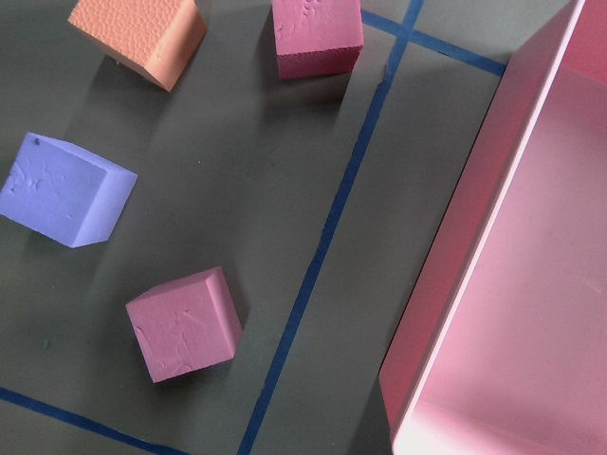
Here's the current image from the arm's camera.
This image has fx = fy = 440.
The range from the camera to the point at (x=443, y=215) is fourteen inches.
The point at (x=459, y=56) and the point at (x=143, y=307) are twelve inches apart.
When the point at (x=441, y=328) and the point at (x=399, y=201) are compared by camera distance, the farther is the point at (x=399, y=201).
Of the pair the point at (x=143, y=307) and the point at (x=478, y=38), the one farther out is the point at (x=478, y=38).
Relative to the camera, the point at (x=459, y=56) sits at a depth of fourteen inches.
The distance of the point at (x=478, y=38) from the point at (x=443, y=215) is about six inches.
